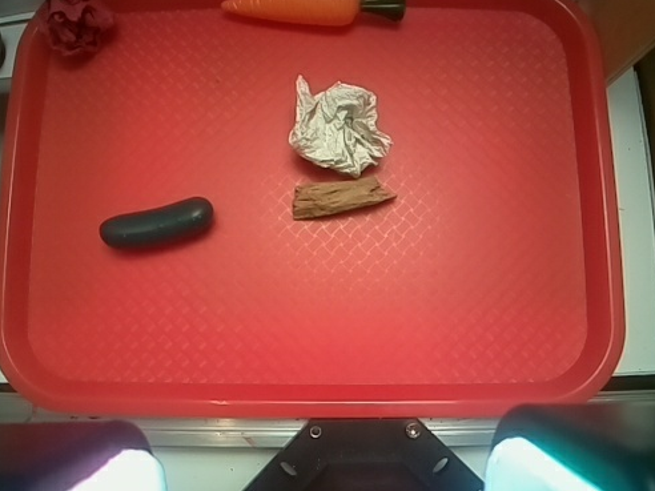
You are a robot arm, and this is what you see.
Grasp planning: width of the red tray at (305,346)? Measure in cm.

26.3cm

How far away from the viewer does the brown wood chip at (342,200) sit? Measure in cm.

28.0cm

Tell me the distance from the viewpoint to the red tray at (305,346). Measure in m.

0.284m

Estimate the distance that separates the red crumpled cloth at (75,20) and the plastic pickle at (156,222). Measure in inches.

6.1in

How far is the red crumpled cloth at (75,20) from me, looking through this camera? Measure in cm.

28.4cm

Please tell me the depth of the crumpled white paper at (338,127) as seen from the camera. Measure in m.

0.273m

